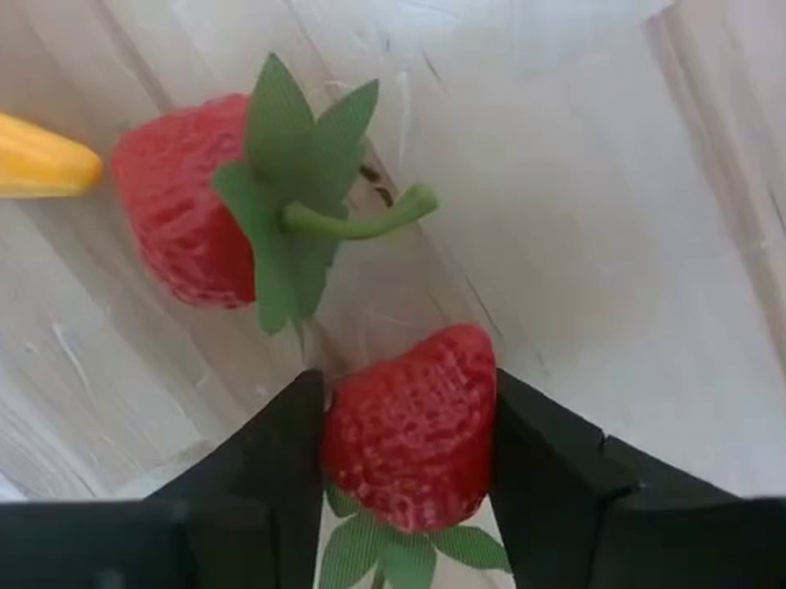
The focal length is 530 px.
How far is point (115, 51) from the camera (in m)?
0.09
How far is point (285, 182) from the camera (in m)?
0.08
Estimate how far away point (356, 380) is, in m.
0.09
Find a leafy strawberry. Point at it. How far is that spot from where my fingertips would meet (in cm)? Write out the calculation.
Where the fingertips would meet: pixel (398, 388), depth ≈ 10.9 cm
Leafy strawberry: pixel (203, 202), depth ≈ 7.4 cm
Forward = object depth - fingertip depth = 7.4 - 10.9 = -3.5 cm
Right of the fingertips ≈ -3.0 cm
Down from the fingertips ≈ -3.2 cm
Distance = √(forward² + right² + down²) = √((-3.5)² + (-3.0)² + (-3.2)²) = 5.6 cm
